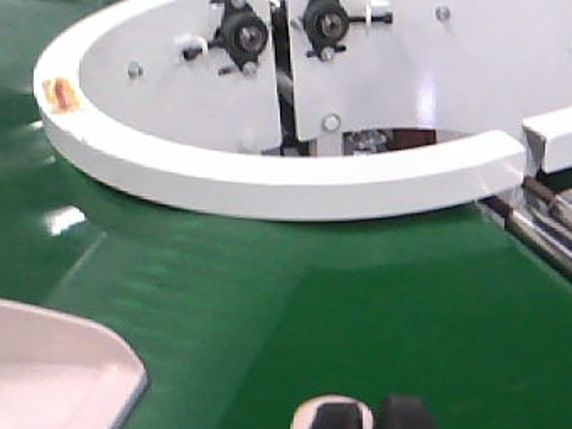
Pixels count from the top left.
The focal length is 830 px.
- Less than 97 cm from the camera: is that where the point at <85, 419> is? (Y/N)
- Y
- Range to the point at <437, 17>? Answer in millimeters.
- Looks like 1087 mm.
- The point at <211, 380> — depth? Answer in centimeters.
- 48.4 cm, roughly.
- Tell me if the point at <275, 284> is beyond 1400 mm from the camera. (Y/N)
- N
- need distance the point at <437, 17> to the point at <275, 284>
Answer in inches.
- About 25.3 in, straight-line.
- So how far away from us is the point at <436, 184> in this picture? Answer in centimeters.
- The camera is 60.6 cm from the point at <436, 184>.
